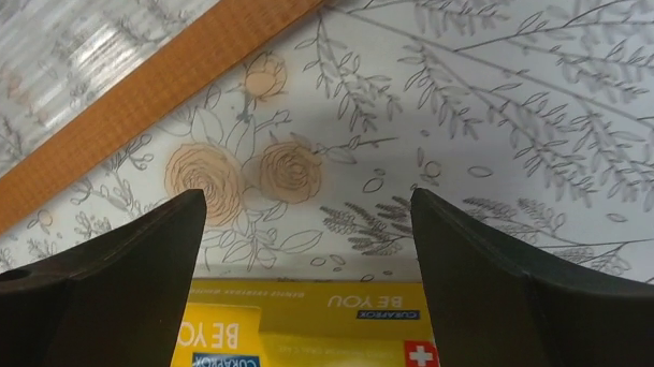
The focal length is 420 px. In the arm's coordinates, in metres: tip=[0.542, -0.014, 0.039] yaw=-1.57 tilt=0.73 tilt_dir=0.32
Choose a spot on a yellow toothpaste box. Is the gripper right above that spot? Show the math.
Yellow toothpaste box: pixel (265, 338)
Spot straight below the gripper: (322, 181)
Gap right in the picture ≈ -0.013 m
Gap up in the picture ≈ -0.051 m
Picture right, in the arm's axes = (cos(yaw), sin(yaw)) = (cos(-1.57), sin(-1.57)) = (0.001, -1.000)
Picture up, in the arm's axes = (-sin(yaw), cos(yaw)) = (1.000, 0.001)
Move = gap right * picture right + gap up * picture up = -0.013 * (0.001, -1.000) + (-0.051) * (1.000, 0.001) = (-0.051, 0.013) m
Target = tip + move = (0.542, -0.014) + (-0.051, 0.013) = (0.491, -0.001) m
Length of the move = sqrt((-0.051)^2 + 0.013^2) = 0.053 m
Lined up (within 0.02 m)? 0.053 >= 0.02, so no
